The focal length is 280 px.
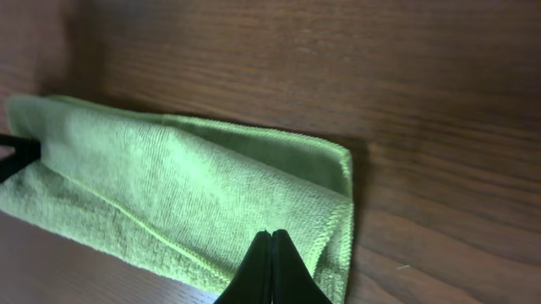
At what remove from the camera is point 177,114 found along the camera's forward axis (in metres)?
0.209

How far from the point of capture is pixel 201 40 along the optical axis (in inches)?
8.02

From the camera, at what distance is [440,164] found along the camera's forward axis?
15.2 centimetres

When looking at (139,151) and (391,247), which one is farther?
(139,151)

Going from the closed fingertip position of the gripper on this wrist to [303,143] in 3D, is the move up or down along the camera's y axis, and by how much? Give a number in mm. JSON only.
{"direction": "up", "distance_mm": 40}

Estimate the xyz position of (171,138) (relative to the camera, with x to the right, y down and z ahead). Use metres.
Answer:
(-0.067, -0.008, 0.189)

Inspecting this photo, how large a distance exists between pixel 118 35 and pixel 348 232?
0.237 metres

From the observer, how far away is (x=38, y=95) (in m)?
0.261

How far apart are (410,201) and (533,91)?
0.083 m

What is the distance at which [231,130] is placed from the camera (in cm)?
19.1

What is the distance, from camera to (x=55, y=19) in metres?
0.256

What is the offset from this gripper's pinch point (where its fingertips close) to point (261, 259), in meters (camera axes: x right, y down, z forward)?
(-0.001, -0.006, -0.023)

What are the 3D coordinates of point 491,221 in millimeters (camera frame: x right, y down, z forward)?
(119, 38, 144)

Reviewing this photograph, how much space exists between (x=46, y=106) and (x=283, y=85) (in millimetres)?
205

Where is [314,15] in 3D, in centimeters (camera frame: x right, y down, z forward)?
(3.0, -8.8, 17.7)

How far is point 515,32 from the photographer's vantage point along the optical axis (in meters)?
0.143

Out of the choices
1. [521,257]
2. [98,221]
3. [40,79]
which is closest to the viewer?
[521,257]

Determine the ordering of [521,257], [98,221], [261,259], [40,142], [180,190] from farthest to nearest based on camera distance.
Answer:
[40,142] > [98,221] > [180,190] > [521,257] > [261,259]

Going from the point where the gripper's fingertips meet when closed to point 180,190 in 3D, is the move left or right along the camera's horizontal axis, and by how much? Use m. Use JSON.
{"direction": "left", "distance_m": 0.060}

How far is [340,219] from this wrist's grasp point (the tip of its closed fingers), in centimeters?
6.1

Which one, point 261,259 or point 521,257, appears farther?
point 521,257

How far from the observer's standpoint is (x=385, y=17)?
163 millimetres

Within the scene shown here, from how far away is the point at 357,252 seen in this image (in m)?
0.165

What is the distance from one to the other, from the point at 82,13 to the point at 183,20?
112mm

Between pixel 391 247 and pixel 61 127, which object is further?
pixel 61 127

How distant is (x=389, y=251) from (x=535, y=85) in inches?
4.54

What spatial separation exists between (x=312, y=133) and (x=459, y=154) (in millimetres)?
82
